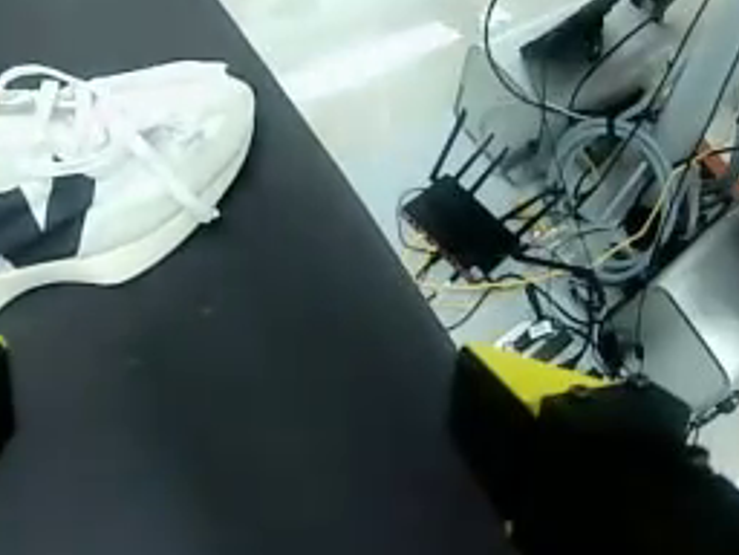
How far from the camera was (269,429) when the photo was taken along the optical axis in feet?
1.019

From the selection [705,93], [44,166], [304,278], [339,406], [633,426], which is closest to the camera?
[633,426]

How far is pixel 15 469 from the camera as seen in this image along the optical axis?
279 millimetres

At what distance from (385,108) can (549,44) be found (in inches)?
19.01

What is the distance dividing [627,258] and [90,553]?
97.4 centimetres

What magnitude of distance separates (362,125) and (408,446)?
112.9cm

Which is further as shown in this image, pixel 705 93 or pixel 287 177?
pixel 705 93

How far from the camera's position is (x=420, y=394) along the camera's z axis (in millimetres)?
328

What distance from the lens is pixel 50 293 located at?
32.6cm

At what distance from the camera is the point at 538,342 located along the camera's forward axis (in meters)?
0.992

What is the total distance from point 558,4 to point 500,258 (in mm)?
997

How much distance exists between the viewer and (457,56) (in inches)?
59.13

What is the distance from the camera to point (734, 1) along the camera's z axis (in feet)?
2.154

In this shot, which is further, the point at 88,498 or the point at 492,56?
the point at 492,56

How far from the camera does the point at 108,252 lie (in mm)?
321

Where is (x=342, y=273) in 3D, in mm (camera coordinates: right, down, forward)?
(-16, -3, 355)

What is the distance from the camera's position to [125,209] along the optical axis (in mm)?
307

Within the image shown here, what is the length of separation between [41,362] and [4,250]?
0.070 m

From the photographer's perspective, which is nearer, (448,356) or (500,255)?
(448,356)

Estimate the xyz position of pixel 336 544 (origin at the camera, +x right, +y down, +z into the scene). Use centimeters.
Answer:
(-0.9, 13.6, 28.8)

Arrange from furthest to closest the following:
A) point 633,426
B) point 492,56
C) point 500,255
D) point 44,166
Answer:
point 500,255
point 492,56
point 44,166
point 633,426

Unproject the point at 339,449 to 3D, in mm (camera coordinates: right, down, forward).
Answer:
(-12, 90, 310)

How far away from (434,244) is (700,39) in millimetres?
574
